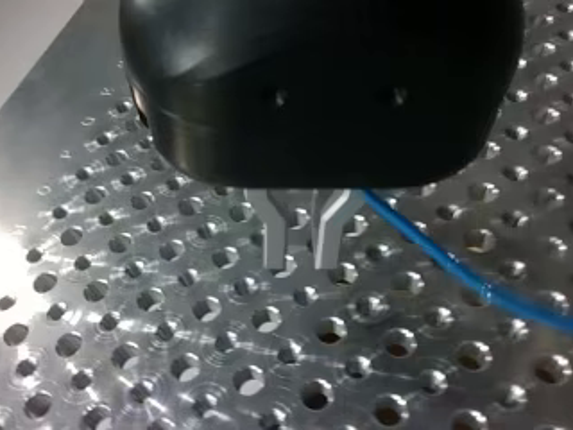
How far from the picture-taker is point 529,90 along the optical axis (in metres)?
0.217

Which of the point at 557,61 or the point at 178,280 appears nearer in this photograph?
the point at 178,280

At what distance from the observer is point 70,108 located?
24.5cm

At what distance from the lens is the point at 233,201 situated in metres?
0.200

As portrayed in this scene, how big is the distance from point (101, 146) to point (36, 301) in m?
0.074

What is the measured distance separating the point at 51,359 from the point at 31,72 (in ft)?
0.524

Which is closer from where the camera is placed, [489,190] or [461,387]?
[461,387]

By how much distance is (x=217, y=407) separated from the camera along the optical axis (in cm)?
15.3

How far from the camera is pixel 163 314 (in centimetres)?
17.3

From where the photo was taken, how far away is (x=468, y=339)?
0.157 meters

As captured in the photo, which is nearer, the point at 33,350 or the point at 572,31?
the point at 33,350

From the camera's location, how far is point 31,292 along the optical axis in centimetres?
18.4

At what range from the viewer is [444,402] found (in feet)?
0.484

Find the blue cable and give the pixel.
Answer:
[448, 260]

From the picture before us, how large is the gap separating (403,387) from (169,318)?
0.245 ft

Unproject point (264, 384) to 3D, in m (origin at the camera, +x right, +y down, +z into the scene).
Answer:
(-0.006, 0.049, 0.156)

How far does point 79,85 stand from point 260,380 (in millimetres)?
173

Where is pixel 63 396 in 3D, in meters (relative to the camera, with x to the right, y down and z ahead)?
(-0.067, 0.055, 0.160)
